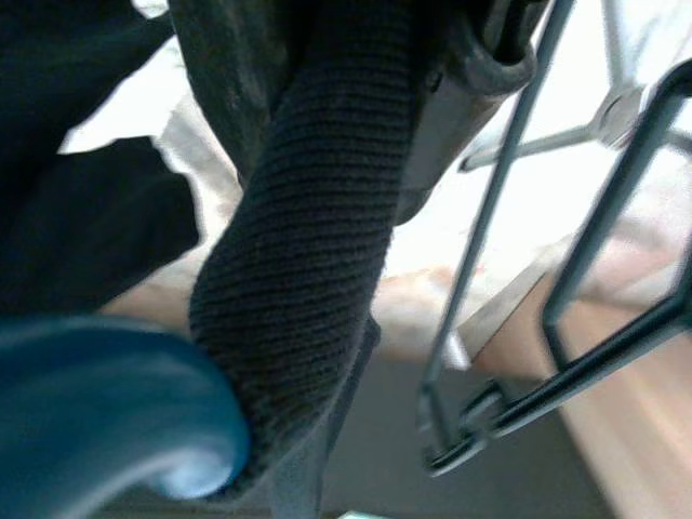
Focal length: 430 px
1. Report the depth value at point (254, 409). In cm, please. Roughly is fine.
Approx. 7 cm
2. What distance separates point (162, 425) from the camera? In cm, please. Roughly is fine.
Approx. 6 cm
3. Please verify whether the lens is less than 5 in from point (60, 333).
Yes
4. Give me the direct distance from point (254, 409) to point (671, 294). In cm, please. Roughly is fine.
Approx. 11 cm
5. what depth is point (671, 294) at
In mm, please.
Approx. 112 mm
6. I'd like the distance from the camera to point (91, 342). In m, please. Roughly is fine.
Approx. 0.06 m
